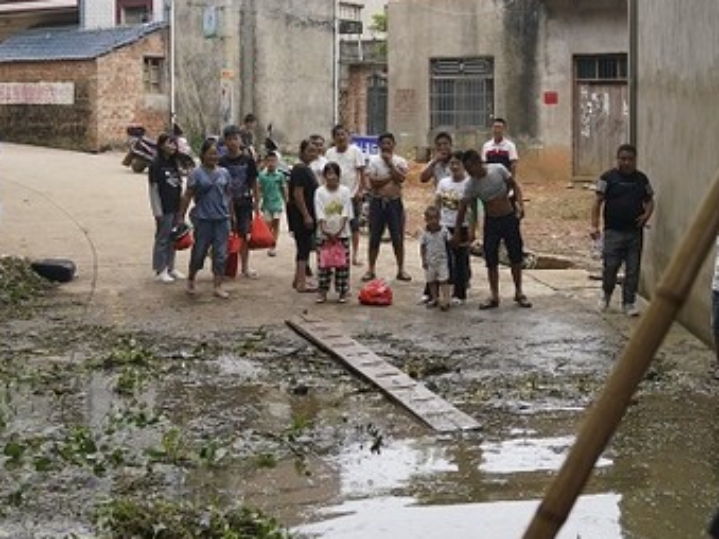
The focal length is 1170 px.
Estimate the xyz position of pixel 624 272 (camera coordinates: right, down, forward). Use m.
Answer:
(2.69, 0.03, 11.79)

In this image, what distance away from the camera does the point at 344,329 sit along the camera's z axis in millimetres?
11145

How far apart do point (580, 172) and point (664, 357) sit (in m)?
14.8

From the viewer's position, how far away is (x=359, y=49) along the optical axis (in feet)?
130

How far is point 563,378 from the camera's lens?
9.19 metres

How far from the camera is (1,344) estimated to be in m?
10.7

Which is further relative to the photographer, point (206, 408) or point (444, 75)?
point (444, 75)

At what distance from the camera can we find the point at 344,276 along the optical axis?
1261 cm

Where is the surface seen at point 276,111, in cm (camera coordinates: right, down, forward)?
(-255, -492, 3634)

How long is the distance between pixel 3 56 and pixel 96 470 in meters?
29.8

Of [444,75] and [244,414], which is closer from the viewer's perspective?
[244,414]

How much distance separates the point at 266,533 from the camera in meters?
5.80

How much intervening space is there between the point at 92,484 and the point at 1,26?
33520 millimetres

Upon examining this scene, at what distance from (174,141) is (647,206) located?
5367mm

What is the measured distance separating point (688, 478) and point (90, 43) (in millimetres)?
28751

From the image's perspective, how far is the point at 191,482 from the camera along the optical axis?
22.2 ft

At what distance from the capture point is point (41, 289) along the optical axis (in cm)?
1359

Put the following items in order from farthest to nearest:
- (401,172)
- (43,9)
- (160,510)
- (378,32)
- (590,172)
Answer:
(378,32) > (43,9) > (590,172) > (401,172) > (160,510)

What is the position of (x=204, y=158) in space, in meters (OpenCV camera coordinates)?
(-1.63, -1.19, 12.49)

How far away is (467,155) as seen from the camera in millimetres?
11994

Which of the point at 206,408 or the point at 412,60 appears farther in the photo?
the point at 412,60

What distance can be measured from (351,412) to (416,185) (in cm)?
1636

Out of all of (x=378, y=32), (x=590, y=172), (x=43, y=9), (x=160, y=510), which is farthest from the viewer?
(x=378, y=32)
